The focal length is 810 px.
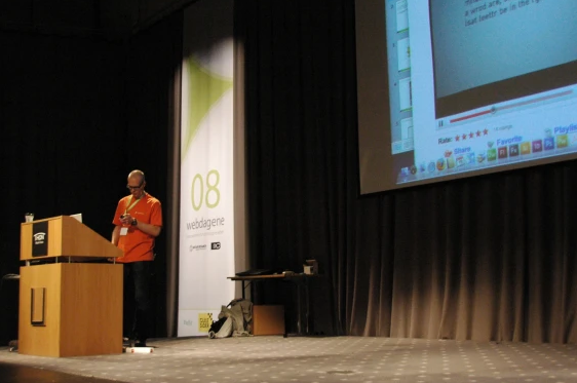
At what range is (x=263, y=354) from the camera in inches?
187

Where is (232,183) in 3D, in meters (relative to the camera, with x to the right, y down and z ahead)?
(-0.54, -0.08, 7.87)

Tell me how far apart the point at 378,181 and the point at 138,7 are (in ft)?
16.7

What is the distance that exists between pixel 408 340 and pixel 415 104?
1.67 metres

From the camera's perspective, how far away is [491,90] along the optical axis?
508cm

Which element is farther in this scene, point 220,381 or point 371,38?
point 371,38

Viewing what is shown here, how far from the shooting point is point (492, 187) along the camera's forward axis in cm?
544

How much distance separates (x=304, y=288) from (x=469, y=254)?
183cm

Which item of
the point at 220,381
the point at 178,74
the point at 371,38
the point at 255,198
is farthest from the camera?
the point at 178,74

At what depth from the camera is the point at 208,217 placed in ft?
27.0

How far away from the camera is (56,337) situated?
4904 mm

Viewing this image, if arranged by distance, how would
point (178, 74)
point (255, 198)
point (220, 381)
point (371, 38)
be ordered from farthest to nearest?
1. point (178, 74)
2. point (255, 198)
3. point (371, 38)
4. point (220, 381)

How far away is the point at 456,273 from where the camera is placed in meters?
5.70

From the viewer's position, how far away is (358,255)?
6498 millimetres

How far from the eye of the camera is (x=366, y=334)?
6.37 m

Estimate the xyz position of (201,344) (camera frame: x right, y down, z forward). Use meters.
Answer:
(-0.65, 1.14, 6.09)

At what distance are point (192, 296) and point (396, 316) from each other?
2.88m

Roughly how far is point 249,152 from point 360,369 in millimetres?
4332

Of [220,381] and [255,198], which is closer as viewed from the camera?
[220,381]

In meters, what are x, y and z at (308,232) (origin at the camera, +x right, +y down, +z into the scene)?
(0.18, 0.36, 7.09)

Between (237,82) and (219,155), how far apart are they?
77 cm

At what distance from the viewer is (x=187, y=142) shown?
8717 millimetres

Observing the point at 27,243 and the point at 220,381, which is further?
the point at 27,243
